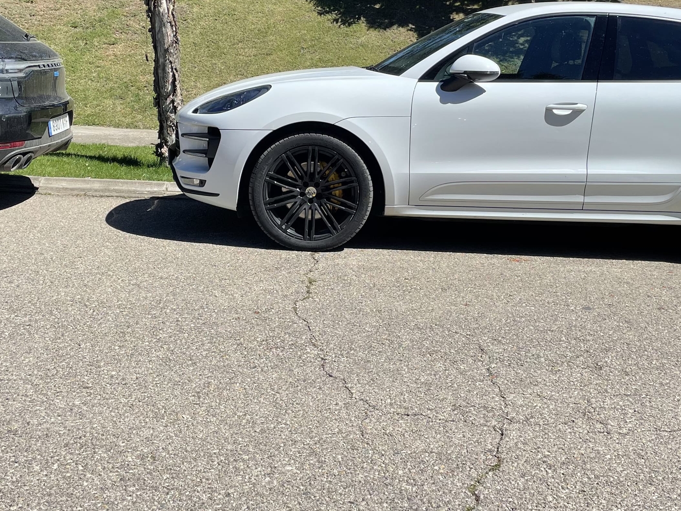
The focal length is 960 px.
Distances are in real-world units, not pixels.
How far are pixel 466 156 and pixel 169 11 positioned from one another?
4.14 m

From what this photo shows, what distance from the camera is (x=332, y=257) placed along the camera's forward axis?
6532 mm

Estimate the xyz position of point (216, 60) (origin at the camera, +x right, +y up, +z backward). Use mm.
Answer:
(-2045, 3204, -15490)

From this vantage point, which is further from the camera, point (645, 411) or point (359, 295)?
point (359, 295)

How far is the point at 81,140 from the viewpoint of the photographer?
36.2 feet

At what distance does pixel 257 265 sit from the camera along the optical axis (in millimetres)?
6219

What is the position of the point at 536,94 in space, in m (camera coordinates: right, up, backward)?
(1.33, 1.09, -6.47)

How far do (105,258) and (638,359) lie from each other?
3.35 metres

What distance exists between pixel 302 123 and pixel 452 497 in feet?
12.0

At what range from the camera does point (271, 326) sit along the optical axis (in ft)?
16.3

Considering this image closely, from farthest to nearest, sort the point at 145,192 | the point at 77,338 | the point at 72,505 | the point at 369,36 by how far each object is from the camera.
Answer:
the point at 369,36
the point at 145,192
the point at 77,338
the point at 72,505

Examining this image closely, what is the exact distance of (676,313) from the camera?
18.2 feet

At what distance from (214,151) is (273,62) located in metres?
9.27

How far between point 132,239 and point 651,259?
3.69 metres

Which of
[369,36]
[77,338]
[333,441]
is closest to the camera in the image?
[333,441]

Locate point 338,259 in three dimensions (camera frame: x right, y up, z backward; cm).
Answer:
(-1, -2, -648)

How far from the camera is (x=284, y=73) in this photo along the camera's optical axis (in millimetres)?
6955

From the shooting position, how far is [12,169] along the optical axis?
23.5ft

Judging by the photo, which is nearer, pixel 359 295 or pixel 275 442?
pixel 275 442

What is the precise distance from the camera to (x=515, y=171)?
21.4 feet

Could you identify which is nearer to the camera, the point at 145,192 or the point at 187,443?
the point at 187,443

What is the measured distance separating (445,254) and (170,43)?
13.4 ft

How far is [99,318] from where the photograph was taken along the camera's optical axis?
497cm
